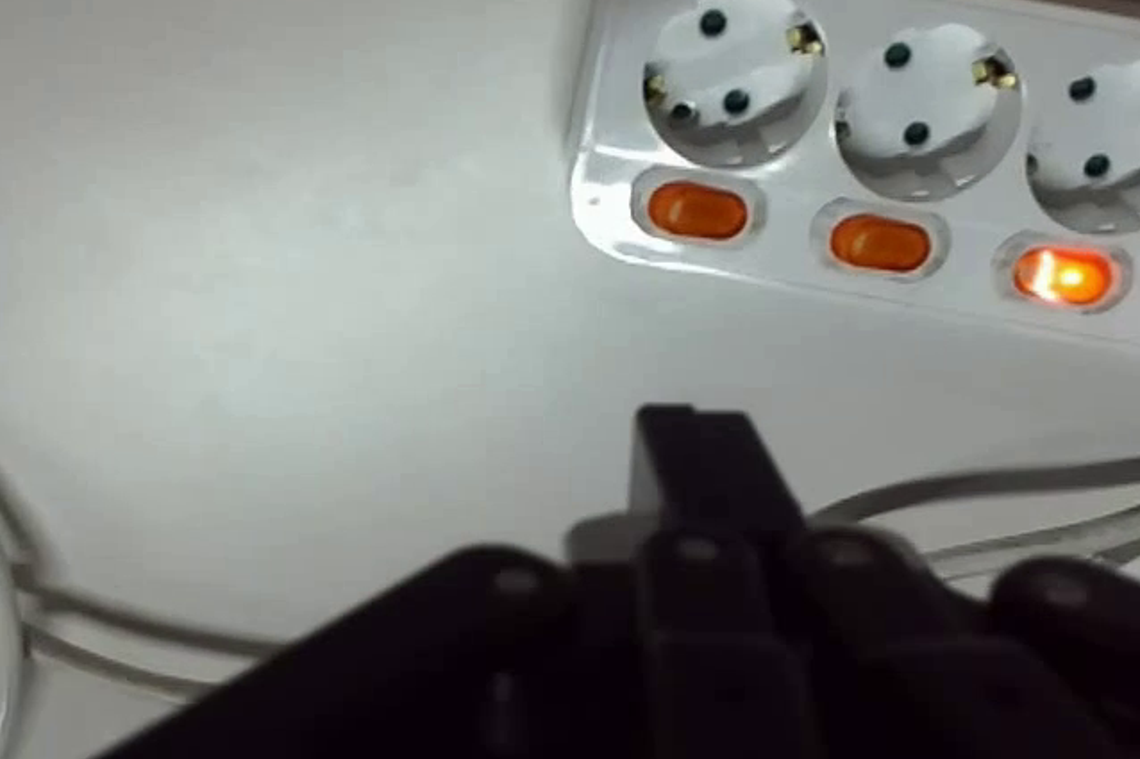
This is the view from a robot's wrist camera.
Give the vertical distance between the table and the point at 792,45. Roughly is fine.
26 mm
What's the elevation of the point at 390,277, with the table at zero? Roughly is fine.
0 mm
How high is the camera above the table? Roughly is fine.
323 mm
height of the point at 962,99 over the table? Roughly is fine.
28 mm
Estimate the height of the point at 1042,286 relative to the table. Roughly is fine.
44 mm
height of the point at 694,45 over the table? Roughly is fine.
25 mm
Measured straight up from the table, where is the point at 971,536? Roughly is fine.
0 mm
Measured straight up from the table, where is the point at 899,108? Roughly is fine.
27 mm
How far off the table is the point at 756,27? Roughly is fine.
25 mm
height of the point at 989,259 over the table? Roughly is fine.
43 mm
